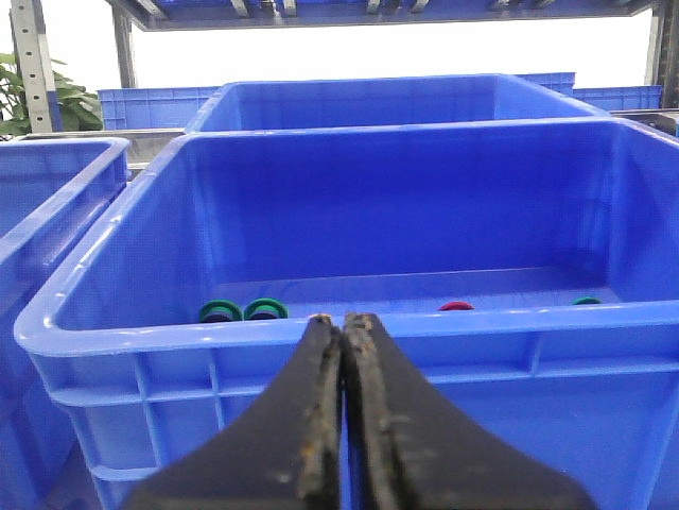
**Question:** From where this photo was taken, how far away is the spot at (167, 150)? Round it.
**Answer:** 44 centimetres

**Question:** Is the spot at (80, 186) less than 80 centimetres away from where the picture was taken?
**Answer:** Yes

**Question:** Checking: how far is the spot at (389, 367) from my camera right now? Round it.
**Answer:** 9 centimetres

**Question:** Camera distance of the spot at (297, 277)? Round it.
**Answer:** 55 centimetres

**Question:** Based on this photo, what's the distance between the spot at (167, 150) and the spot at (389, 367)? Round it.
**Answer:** 39 centimetres

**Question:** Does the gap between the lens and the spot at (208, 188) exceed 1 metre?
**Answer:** No

